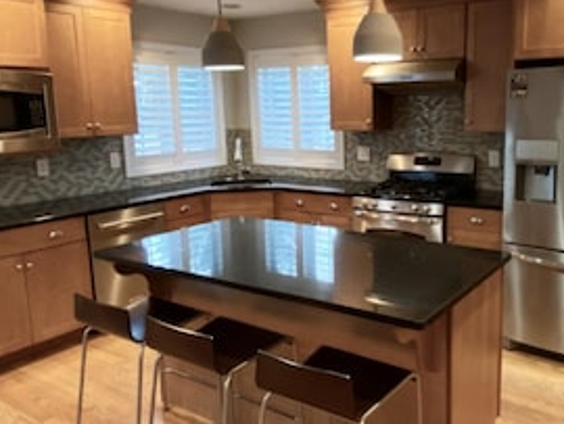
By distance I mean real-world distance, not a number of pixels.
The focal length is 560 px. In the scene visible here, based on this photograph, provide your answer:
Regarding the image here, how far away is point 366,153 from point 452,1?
1.49 m

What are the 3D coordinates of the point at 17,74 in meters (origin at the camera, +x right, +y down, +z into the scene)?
(-1.54, -0.83, 3.57)

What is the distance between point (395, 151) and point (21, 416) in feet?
10.1

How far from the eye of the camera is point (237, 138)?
5.52m

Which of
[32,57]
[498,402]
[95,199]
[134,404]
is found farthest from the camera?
[95,199]

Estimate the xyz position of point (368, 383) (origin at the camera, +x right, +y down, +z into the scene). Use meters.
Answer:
(0.31, 0.58, 1.89)

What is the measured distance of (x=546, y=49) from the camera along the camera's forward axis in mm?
2951

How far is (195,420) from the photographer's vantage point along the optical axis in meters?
2.92

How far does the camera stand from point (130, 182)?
15.7ft

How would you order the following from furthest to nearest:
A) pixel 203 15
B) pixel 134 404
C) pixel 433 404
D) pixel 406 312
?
pixel 203 15, pixel 134 404, pixel 433 404, pixel 406 312

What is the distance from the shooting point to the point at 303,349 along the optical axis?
2324mm

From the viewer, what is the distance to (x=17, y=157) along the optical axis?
159 inches

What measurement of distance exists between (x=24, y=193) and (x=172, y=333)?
8.11ft

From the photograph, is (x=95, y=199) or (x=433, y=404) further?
(x=95, y=199)

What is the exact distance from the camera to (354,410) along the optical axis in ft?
5.38

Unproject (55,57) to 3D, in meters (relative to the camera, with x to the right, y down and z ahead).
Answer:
(-1.47, -1.03, 3.94)

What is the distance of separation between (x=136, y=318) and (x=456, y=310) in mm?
1298

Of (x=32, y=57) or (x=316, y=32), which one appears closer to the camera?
(x=32, y=57)

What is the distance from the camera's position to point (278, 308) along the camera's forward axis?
2.35 m

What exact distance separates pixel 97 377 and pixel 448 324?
2.33 meters

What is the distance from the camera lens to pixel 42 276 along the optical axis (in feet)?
12.1

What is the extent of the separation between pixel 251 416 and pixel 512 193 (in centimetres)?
191
